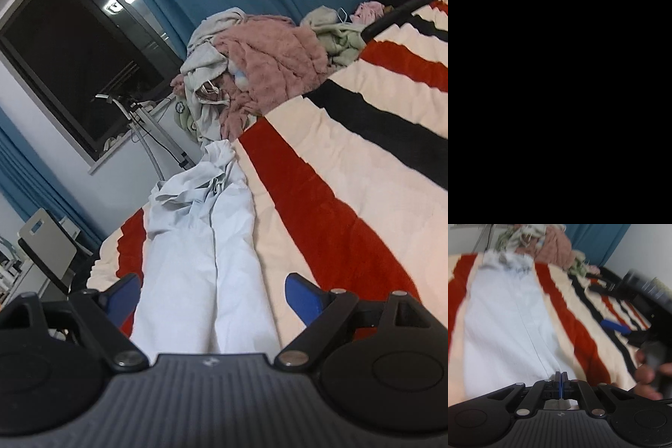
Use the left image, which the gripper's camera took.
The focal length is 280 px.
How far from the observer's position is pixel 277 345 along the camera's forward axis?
23.9 centimetres

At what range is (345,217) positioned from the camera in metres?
0.33

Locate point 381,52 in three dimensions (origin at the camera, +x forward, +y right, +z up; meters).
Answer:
(0.505, 0.385, 0.406)

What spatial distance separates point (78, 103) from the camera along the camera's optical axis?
1.70m

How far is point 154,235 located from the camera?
56.7 centimetres

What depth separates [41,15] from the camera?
1298 millimetres

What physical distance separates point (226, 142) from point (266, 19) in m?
0.94

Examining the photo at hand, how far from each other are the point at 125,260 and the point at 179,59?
1.57 metres

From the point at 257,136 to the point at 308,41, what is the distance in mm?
759

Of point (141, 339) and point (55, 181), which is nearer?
point (141, 339)

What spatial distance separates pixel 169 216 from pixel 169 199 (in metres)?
0.04

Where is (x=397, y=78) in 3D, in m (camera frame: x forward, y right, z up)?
(0.445, 0.364, 0.295)

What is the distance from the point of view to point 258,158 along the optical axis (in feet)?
1.95

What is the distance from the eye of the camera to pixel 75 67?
1569 mm

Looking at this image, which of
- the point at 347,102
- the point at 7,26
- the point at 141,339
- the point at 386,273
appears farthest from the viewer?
the point at 7,26

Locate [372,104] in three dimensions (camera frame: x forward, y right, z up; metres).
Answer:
(0.462, 0.297, 0.231)

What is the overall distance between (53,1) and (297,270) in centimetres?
231.7

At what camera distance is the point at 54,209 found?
6.044 ft

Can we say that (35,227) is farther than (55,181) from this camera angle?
No

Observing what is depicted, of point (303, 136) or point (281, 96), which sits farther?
point (281, 96)

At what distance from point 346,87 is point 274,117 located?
0.20m

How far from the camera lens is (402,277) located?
217mm

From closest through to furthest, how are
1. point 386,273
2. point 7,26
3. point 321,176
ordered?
1. point 386,273
2. point 321,176
3. point 7,26
